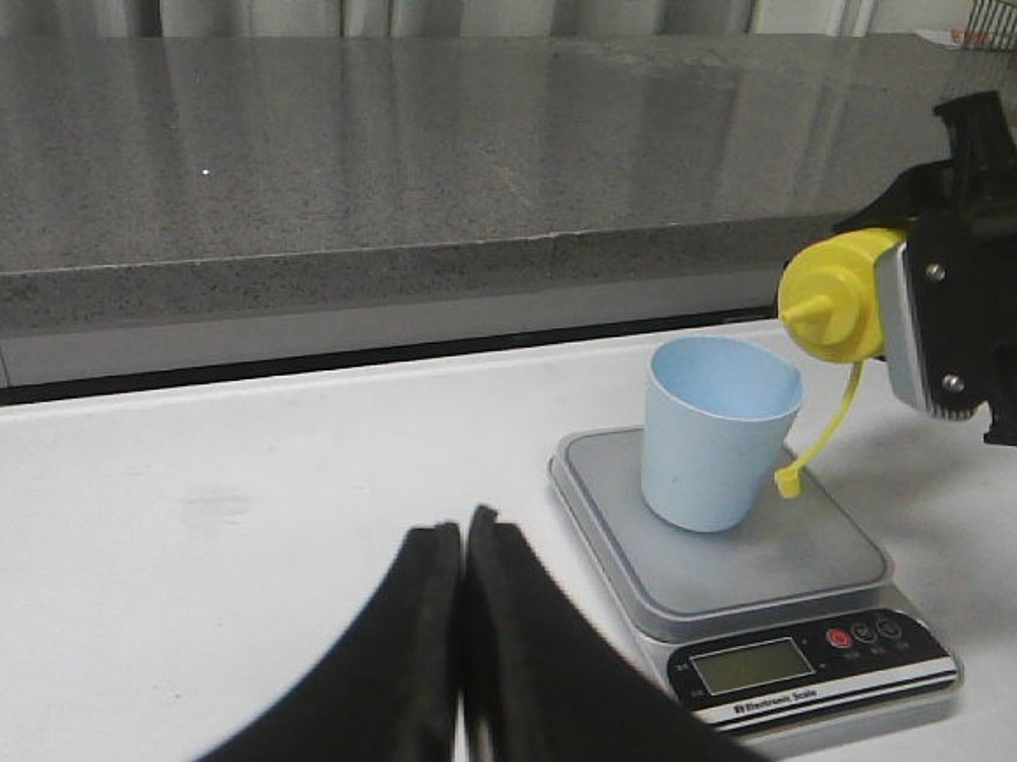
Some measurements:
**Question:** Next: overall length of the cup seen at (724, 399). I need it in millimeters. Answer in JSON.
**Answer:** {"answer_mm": 100}

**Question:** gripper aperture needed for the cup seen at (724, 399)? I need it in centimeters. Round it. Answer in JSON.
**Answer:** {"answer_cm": 6}

